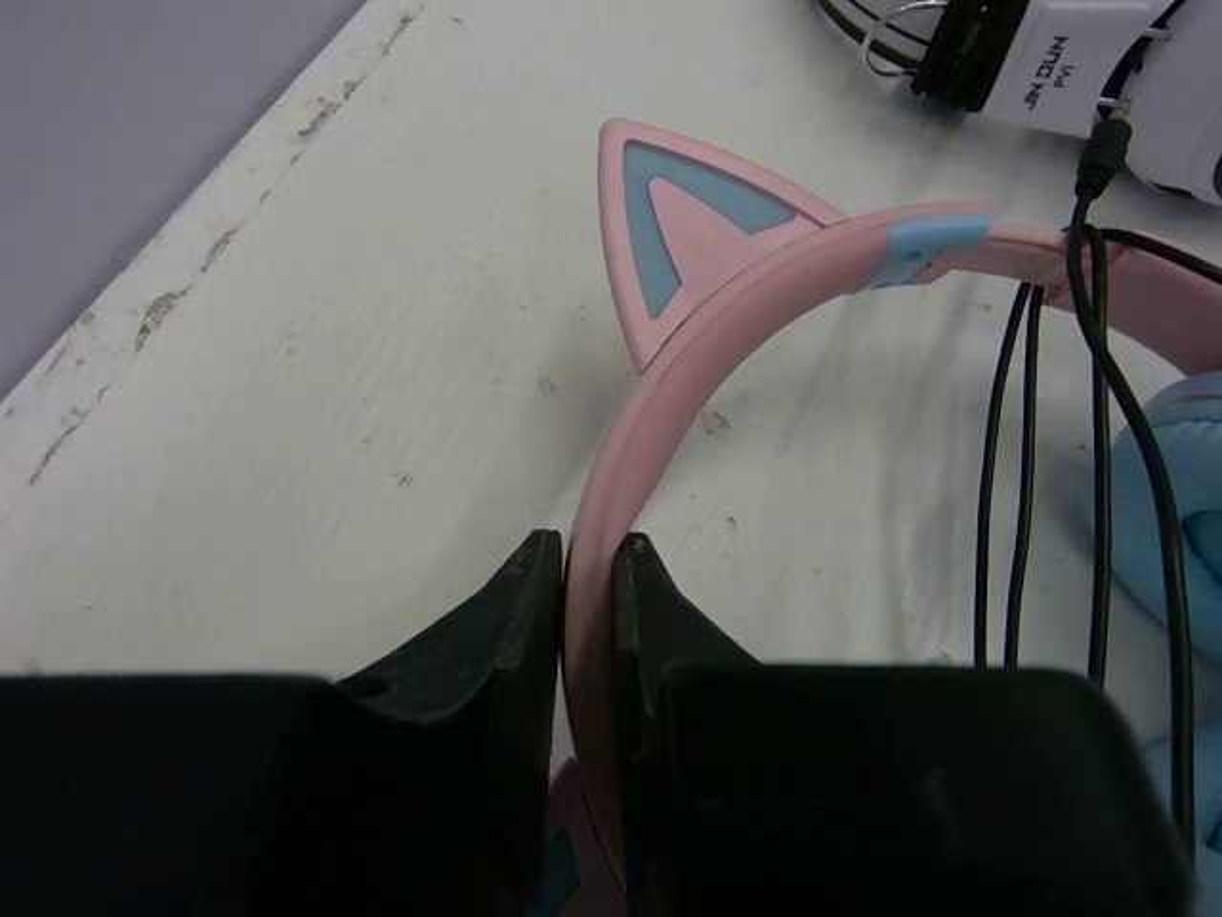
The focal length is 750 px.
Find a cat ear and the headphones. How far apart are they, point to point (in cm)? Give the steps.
Cat ear: at (690, 214), depth ~ 14.5 cm
Headphones: at (718, 249), depth ~ 14.4 cm
Offset across the image ~ 0.9 cm
Depth offset = 14.5 - 14.4 = 0.1 cm
Distance = sqrt(offset across the image**2 + depth offset**2) = sqrt(0.9**2 + 0.1**2) = 0.9 cm
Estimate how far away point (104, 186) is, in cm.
18.2
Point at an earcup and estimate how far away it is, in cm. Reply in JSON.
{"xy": [1186, 415], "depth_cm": 15.7}
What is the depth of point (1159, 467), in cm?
16.1
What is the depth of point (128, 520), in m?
0.179
